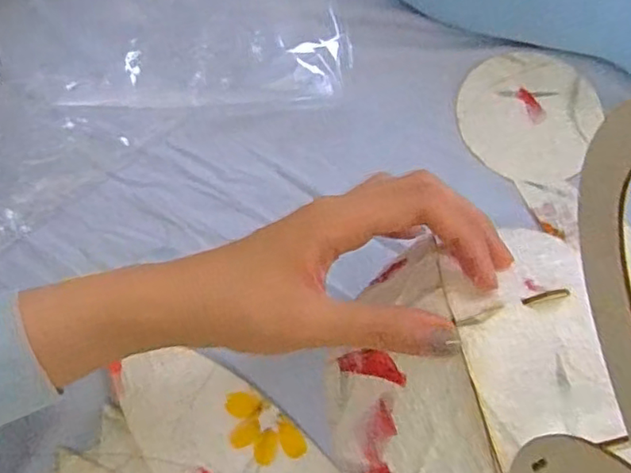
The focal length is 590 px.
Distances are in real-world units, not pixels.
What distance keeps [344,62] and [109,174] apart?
7.82 inches

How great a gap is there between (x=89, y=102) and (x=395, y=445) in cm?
31.9

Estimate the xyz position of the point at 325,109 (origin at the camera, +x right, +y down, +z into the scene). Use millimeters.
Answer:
(8, -97, 448)

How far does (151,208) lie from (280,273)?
0.184 metres

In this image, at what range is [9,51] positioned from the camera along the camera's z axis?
1.387ft

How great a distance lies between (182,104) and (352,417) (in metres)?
0.262

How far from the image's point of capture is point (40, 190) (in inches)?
15.80

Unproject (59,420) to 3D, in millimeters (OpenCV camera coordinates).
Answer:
(-158, 113, 362)

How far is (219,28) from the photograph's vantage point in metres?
0.451

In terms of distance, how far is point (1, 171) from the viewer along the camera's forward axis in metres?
0.400

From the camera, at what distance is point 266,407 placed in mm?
372

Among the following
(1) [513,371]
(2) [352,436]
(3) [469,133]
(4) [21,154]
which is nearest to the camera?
(1) [513,371]

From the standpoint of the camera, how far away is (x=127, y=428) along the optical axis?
0.361 m

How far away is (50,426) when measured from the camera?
360mm

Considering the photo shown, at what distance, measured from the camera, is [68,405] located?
364mm

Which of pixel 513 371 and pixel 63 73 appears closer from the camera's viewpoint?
pixel 513 371

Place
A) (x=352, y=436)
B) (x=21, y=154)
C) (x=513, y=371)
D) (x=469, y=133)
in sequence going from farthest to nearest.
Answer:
1. (x=469, y=133)
2. (x=21, y=154)
3. (x=352, y=436)
4. (x=513, y=371)

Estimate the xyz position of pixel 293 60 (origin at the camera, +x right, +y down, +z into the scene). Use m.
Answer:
(-0.017, -0.136, 0.450)

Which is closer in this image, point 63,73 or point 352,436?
point 352,436

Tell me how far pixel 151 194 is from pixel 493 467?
28.4 cm

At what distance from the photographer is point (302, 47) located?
1.497ft

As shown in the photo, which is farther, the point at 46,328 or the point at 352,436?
the point at 352,436

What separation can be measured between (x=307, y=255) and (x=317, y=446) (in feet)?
0.516
